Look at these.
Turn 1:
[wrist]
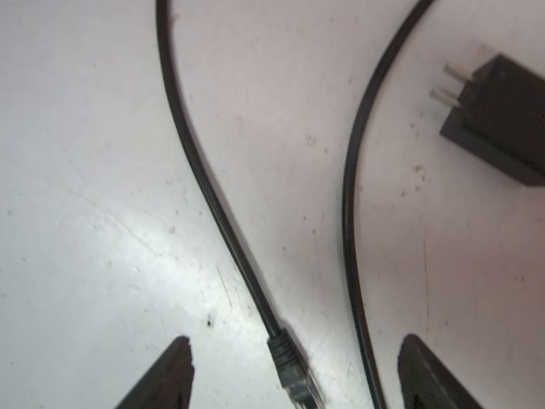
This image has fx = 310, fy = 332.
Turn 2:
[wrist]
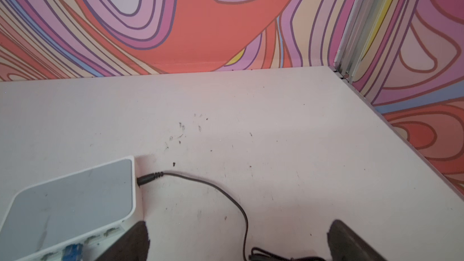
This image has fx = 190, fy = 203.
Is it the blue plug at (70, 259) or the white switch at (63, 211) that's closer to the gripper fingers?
the blue plug

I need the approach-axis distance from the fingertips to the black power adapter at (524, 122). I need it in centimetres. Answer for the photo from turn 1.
roughly 6.3cm

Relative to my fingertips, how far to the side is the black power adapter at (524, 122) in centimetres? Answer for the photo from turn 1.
right: 10.0cm

